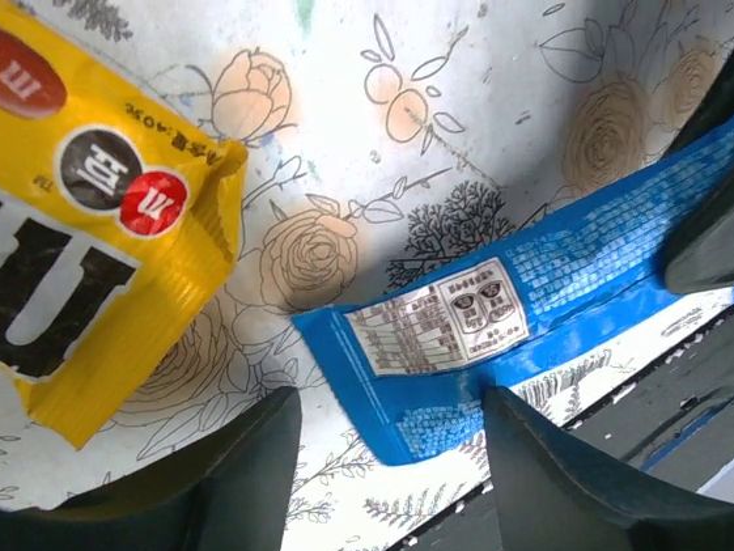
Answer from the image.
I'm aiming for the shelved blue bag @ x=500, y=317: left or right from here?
The answer is right.
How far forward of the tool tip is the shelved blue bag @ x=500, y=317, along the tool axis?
About 0.2 in along the axis.
